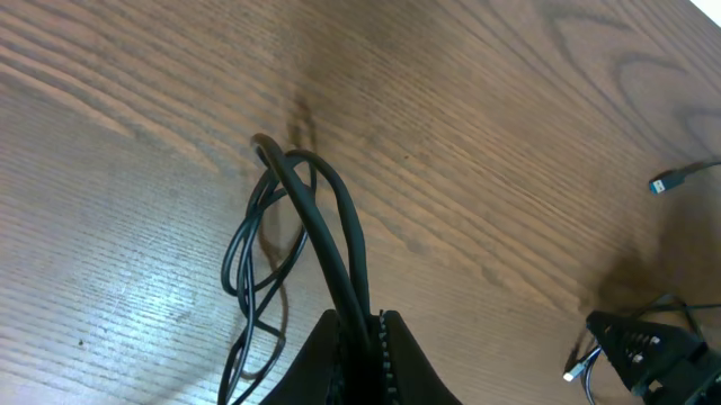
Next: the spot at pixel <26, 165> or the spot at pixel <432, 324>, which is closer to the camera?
the spot at pixel <26, 165>
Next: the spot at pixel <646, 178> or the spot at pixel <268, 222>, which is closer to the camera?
the spot at pixel <268, 222>
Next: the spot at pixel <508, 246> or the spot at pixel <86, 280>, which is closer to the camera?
the spot at pixel <86, 280>
